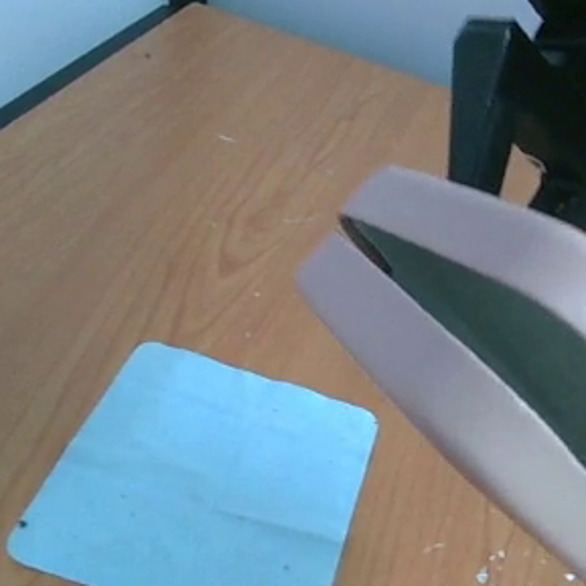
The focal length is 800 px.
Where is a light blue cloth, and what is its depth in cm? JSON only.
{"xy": [201, 497], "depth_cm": 36.3}
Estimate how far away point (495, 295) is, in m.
0.135
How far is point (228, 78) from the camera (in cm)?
65.6
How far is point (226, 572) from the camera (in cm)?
33.8
